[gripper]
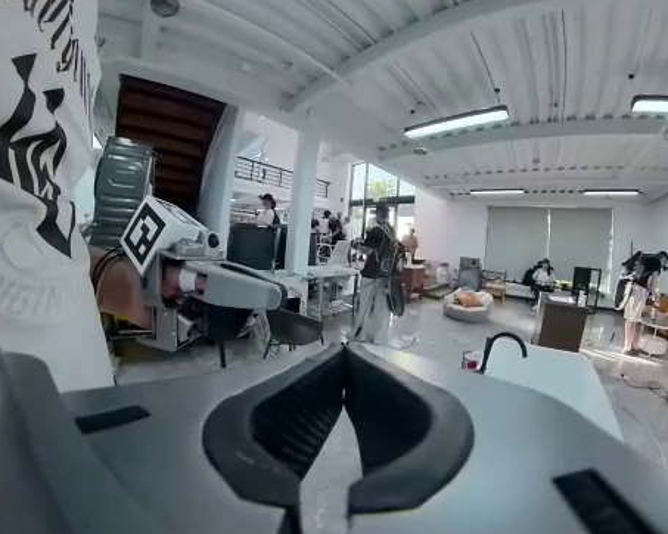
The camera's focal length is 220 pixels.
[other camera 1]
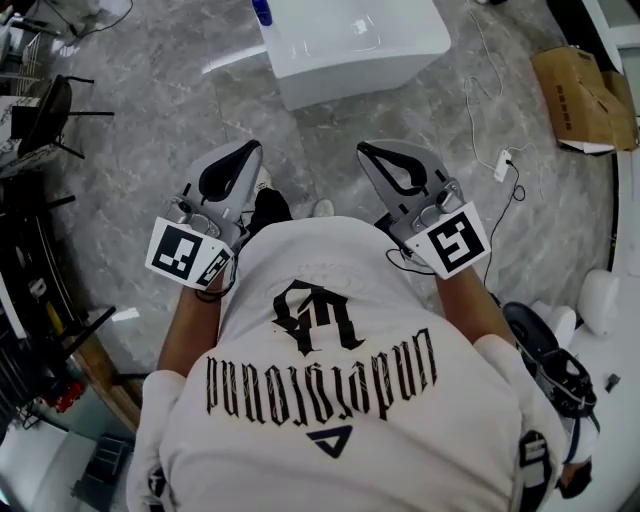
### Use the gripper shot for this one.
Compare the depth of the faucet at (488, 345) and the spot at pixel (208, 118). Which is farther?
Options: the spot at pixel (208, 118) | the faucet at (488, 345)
the spot at pixel (208, 118)

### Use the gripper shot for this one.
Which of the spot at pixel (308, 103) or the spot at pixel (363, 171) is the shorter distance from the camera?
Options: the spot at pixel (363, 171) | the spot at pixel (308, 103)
the spot at pixel (308, 103)

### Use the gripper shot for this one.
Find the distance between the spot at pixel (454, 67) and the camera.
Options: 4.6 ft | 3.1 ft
4.6 ft

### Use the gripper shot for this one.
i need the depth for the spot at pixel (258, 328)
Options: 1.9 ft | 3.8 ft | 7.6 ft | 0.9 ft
7.6 ft

